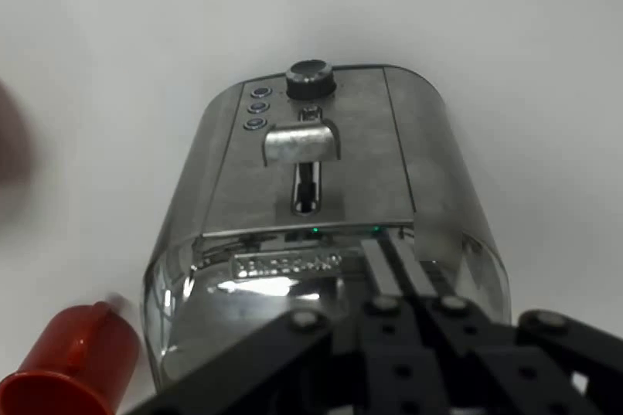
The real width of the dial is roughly 0.024 m.
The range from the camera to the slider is 0.223 m.
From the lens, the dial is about 0.280 m away.
